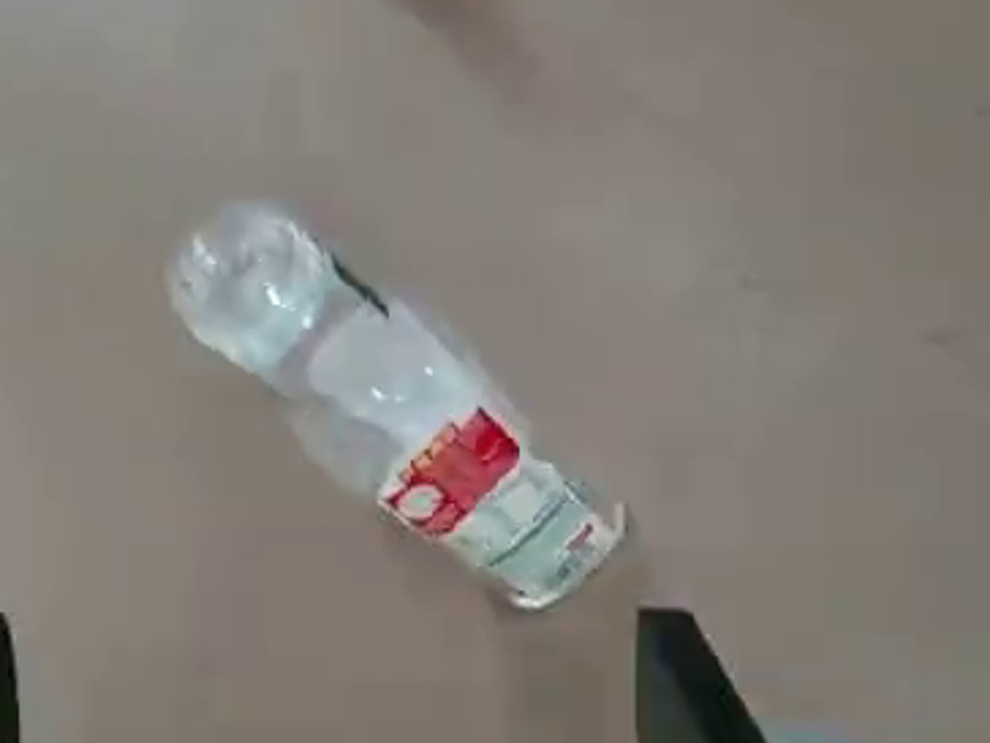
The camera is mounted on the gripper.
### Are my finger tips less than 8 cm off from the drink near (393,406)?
no

